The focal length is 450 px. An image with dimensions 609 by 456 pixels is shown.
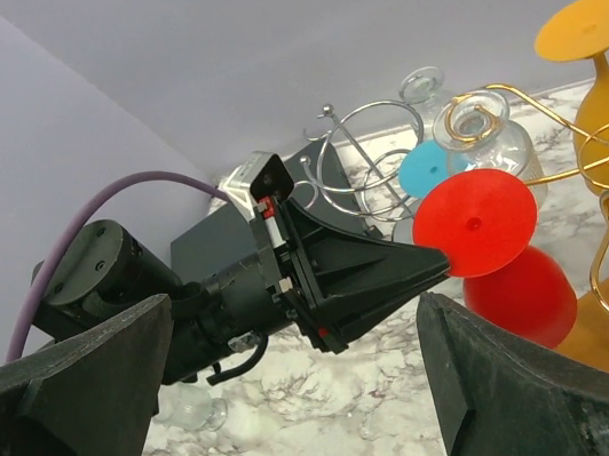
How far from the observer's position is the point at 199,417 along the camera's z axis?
737 mm

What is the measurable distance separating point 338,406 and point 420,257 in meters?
0.452

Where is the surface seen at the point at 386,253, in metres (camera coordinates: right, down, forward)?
(0.052, 0.016, 0.284)

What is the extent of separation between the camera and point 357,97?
0.854m

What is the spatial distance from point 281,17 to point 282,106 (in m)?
0.203

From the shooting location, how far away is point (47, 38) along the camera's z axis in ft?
2.928

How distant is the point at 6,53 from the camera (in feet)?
2.782

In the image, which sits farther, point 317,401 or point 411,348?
point 317,401

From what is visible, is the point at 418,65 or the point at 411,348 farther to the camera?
the point at 418,65

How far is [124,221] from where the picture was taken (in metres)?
0.990

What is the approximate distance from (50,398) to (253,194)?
26.8cm

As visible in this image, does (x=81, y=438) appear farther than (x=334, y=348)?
No

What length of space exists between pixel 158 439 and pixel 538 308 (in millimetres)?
759

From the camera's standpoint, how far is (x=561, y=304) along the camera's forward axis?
321 millimetres

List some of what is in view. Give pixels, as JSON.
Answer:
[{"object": "clear glass", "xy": [190, 406]}]

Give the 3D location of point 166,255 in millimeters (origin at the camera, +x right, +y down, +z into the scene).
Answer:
(-326, 65, 1065)

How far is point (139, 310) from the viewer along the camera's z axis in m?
0.128

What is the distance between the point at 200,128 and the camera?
3.405ft
